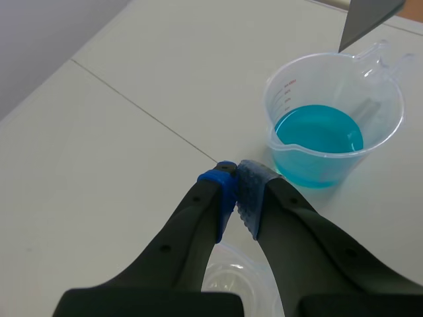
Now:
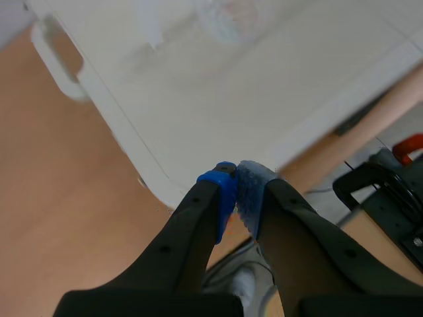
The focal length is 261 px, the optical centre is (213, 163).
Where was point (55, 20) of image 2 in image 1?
out of view
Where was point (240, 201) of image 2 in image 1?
on the gripper
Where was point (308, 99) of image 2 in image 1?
out of view
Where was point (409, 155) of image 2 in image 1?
out of view
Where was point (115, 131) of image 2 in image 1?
out of view
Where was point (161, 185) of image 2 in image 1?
out of view
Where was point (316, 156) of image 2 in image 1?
out of view
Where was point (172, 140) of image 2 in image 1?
out of view
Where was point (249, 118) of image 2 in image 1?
out of view
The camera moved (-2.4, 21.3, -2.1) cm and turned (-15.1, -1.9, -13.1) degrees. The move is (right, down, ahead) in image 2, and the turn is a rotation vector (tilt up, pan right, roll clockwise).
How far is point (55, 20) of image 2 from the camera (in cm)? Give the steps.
Match in image 1: out of view, so can't triangulate
Estimated depth: about 30.4 cm
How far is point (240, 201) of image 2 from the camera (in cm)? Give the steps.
Match in image 1: it moves with the camera, so can't triangulate
Estimated depth: about 13.0 cm
